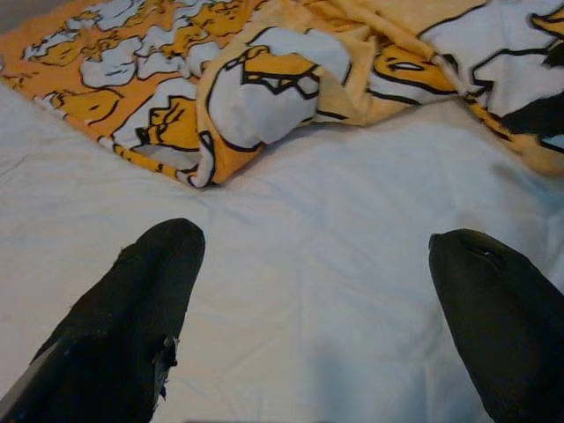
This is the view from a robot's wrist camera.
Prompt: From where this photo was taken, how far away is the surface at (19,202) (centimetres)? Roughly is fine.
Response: 46 cm.

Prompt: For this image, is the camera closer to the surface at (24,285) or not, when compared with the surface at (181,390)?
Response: No.

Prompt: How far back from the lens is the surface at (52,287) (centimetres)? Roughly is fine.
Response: 36 cm.

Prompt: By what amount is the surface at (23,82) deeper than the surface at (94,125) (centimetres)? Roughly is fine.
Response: 17 cm.

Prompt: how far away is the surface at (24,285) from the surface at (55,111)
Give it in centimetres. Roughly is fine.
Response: 34 cm.

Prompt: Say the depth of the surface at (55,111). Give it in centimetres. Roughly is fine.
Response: 58 cm.

